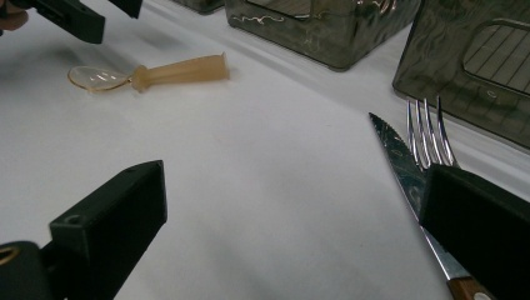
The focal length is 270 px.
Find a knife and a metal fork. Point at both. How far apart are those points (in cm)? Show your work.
Knife: pixel (411, 178), depth ~ 14.8 cm
Metal fork: pixel (431, 150), depth ~ 16.1 cm
Offset across the image ~ 2.4 cm
Depth offset = 16.1 - 14.8 = 1.3 cm
Total distance = sqrt(offset across the image**2 + depth offset**2) = sqrt(2.4**2 + 1.3**2) = 2.7 cm
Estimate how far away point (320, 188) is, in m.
0.151
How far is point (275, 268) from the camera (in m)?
0.125
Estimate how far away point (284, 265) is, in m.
0.125
